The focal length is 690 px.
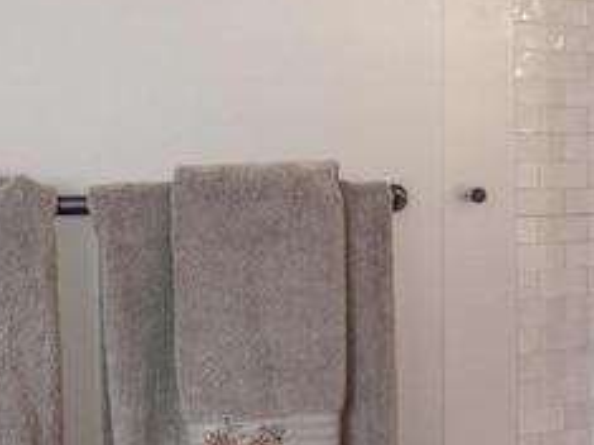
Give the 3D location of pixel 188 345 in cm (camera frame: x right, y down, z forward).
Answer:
(-10, 12, 76)

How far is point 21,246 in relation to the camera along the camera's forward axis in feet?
2.55

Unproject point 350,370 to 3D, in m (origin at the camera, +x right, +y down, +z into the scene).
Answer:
(0.07, 0.17, 0.79)

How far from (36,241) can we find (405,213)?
40cm

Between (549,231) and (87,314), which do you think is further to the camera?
(549,231)

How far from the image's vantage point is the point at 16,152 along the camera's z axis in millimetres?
877

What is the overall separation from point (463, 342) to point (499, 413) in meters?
0.11

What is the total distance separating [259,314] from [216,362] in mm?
62

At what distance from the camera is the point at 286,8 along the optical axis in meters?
0.86

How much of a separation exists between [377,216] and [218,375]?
236mm

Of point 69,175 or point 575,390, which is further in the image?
point 575,390

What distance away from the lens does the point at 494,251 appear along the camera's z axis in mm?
884

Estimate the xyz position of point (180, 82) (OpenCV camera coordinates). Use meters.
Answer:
(-0.13, -0.17, 0.87)

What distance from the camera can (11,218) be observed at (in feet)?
2.55

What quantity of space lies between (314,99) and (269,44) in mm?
86

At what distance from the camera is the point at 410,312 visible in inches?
35.1

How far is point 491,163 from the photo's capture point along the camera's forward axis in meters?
0.87

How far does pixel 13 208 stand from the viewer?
779 mm

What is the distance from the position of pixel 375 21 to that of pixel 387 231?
272 millimetres

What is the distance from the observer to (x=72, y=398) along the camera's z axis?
2.92 ft

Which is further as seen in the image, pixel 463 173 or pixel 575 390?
pixel 575 390
